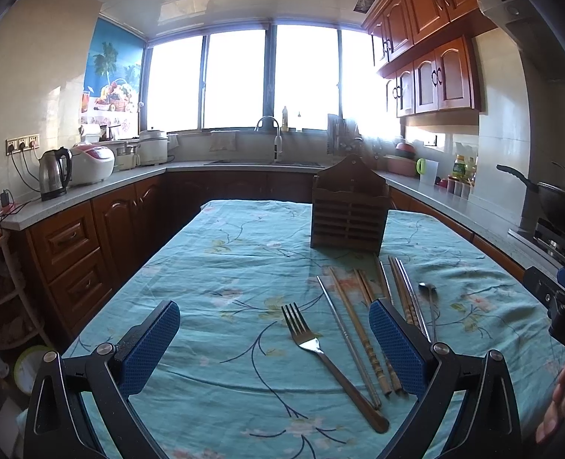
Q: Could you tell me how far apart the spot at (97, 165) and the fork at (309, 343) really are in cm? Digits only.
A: 123.1
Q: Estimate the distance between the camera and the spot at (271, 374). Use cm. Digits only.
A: 18.1
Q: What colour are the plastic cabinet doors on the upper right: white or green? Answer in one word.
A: Neither; they're brown.
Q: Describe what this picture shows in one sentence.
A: A kitchen with brown cabinets and bright windows surrounds a table covered in a blue-green floral cloth, where a fork, chopsticks and a spoon lie in front of a brown slatted holder, with gripper jaws in the foreground.
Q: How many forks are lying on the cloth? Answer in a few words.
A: Just one fork.
